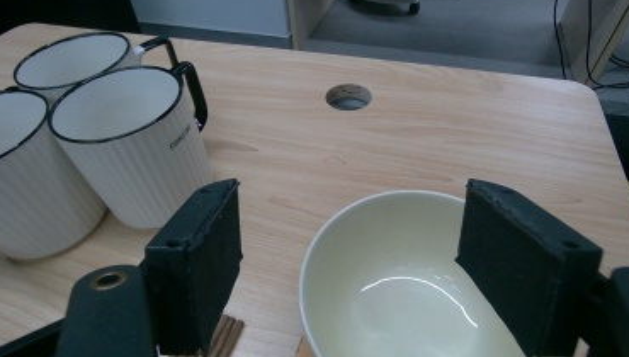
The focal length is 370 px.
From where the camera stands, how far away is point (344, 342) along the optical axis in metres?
0.206

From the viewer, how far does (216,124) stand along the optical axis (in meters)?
0.378

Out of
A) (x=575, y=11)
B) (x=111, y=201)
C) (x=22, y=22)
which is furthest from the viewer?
(x=575, y=11)

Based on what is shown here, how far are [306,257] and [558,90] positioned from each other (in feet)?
1.157

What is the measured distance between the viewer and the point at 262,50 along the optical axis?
47.9 cm

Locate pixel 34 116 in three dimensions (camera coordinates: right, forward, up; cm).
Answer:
(-20.3, 26.8, 4.5)

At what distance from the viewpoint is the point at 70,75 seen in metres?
0.322

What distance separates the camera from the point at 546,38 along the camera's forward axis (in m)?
1.577

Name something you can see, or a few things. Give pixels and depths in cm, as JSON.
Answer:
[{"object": "bowl", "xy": [419, 308], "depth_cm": 22.2}]

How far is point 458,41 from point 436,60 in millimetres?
193

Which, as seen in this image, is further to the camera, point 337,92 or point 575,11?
point 575,11

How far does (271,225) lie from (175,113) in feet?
0.354

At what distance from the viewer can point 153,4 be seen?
1.675m

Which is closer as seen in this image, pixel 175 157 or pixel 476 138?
pixel 175 157

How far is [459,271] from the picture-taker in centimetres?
22.0

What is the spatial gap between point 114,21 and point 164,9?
0.282 meters

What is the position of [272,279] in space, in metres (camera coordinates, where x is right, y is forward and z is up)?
(-0.029, 0.255, -0.070)

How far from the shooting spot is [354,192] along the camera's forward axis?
305 millimetres
